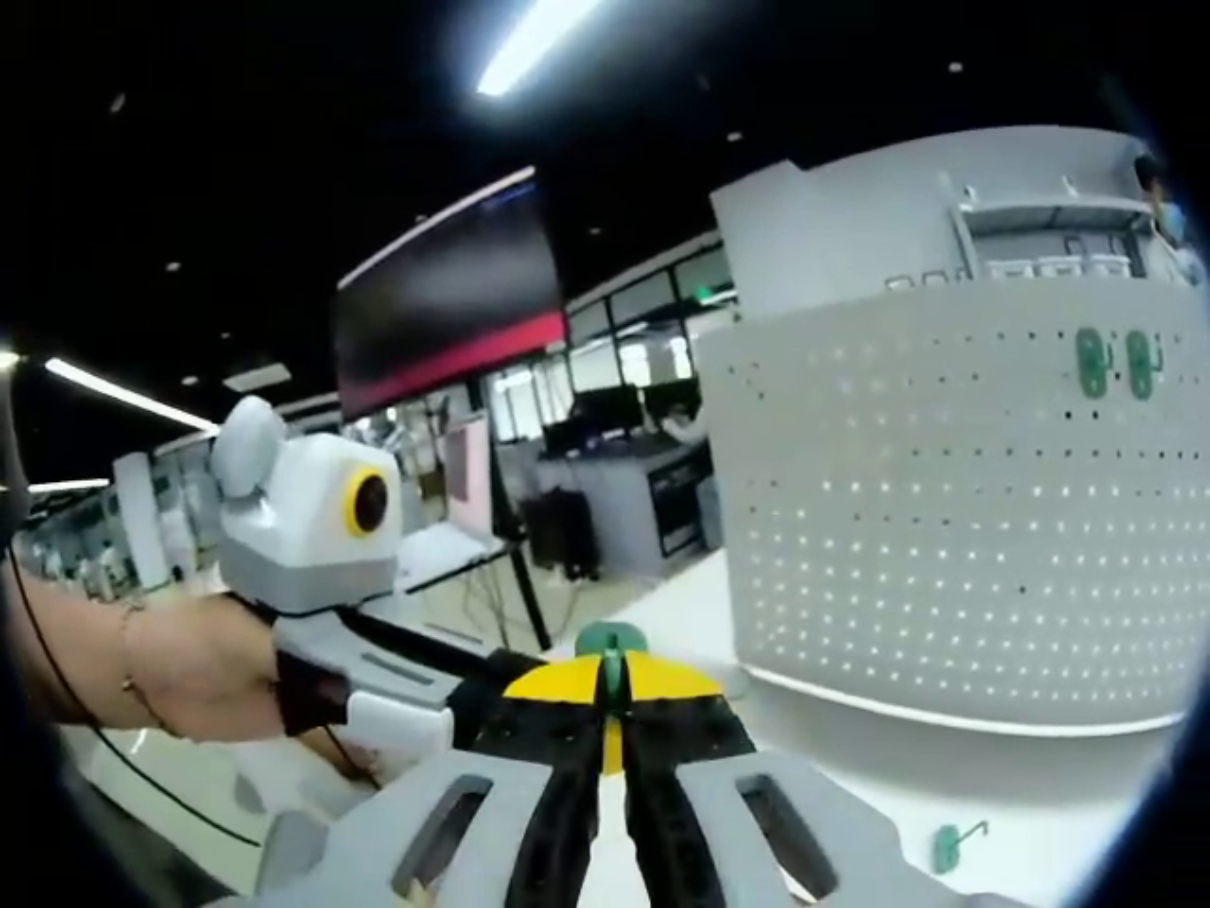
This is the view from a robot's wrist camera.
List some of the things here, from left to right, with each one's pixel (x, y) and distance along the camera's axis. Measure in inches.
1. white desk: [430, 555]; 29.3 in
2. large black display screen: [471, 290]; 24.0 in
3. black computer monitor: [568, 436]; 118.7 in
4. black computer monitor: [605, 411]; 124.7 in
5. black computer monitor: [660, 400]; 153.6 in

